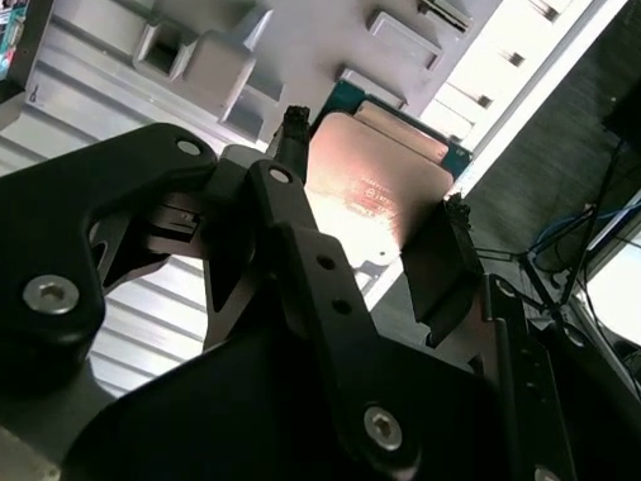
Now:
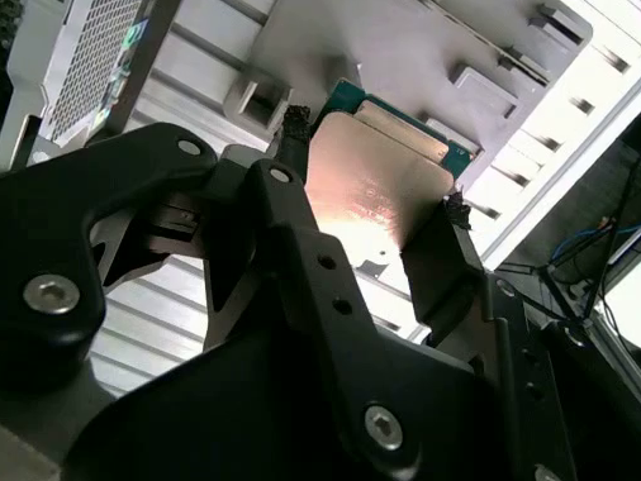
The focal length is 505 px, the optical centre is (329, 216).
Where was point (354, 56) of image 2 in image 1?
[265, 2]
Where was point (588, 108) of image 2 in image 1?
[519, 61]
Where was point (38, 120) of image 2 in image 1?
out of view
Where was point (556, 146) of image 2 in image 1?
[488, 102]
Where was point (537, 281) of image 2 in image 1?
[518, 268]
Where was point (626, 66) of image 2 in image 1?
[555, 15]
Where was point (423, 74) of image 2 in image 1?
[338, 21]
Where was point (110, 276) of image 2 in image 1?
on the gripper
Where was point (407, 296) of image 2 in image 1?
hidden
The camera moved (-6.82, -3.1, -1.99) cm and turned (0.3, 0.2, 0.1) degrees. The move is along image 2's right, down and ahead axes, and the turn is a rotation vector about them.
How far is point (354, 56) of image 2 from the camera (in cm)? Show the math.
In image 1: (265, 2)
Lens distortion: small
Corrected for the turn = (265, 2) rotated by (-0.3, -0.2, -0.1) degrees = (263, 5)
Parallax in x = 263 - 354 = -91 px
Pixels from centre = 263 - 329 = -66 px
Depth = (focal length * move right - pixels from centre * move ahead) / parallax = (505 * (-6.82) - (-66) * (-1.99)) / (-91) = (-3444.1 - 131.34) / (-91) = -3575.44 / (-91) = 39.3 cm
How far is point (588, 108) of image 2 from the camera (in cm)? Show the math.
In image 1: (519, 61)
Lens distortion: small
Corrected for the turn = (519, 61) rotated by (-0.3, -0.2, -0.1) degrees = (516, 64)
Parallax in x = 516 - 588 = -72 px
Pixels from centre = 516 - 329 = 187 px
Depth = (focal length * move right - pixels from centre * move ahead) / parallax = (505 * (-6.82) - 187 * (-1.99)) / (-72) = (-3444.1 - (-372.13)) / (-72) = -3071.97 / (-72) = 42.7 cm
